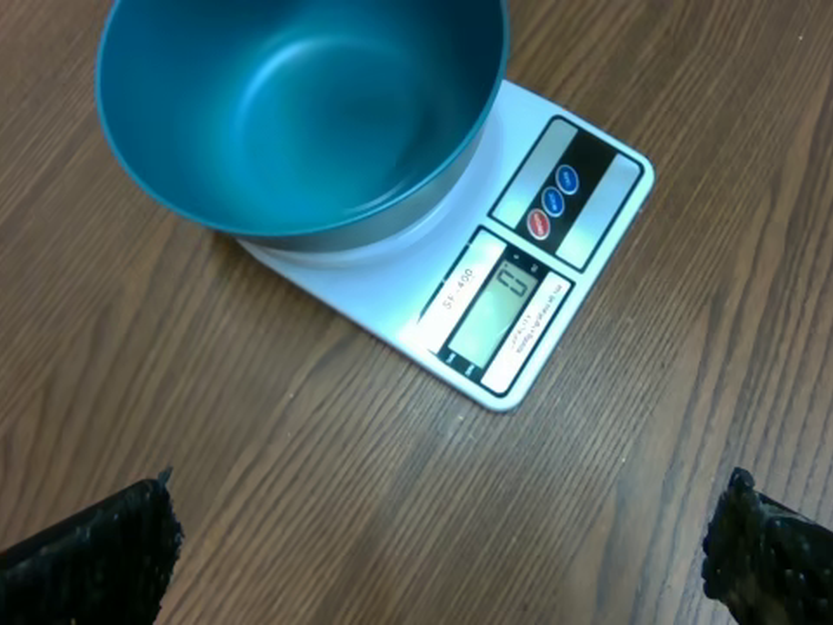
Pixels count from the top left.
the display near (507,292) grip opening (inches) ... 0.8
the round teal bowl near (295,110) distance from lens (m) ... 0.289
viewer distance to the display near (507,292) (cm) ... 27.6
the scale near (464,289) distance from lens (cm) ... 27.6
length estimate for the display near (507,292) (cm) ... 5.1
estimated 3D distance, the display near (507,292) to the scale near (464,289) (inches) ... 0.8
